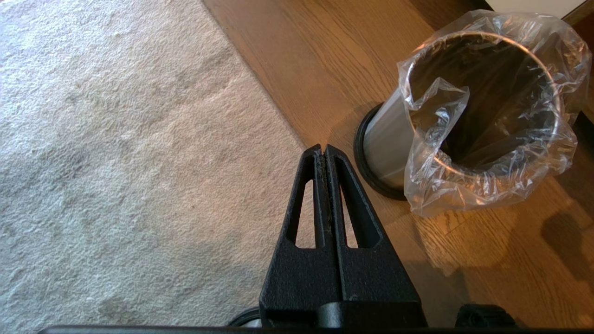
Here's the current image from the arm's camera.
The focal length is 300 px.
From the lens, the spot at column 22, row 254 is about 26.7 in away.
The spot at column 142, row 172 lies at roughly 27.4 in from the camera.
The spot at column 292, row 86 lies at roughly 28.4 in from the camera.
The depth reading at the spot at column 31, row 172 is 27.6 in.
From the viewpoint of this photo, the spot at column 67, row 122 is 28.1 in away.
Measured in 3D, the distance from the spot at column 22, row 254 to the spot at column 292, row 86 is 28.5 in.
